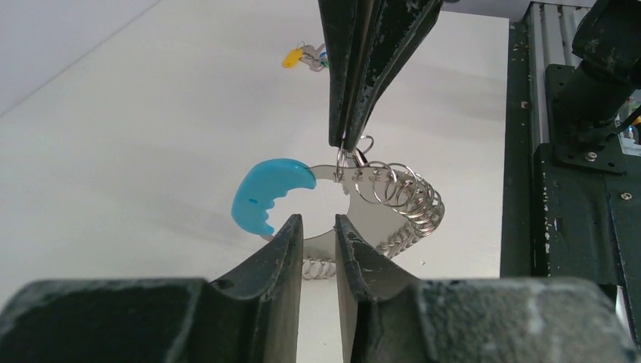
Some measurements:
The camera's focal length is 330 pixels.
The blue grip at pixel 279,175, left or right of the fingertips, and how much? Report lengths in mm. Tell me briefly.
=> Around 22 mm to the left.
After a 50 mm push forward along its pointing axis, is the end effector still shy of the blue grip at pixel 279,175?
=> No
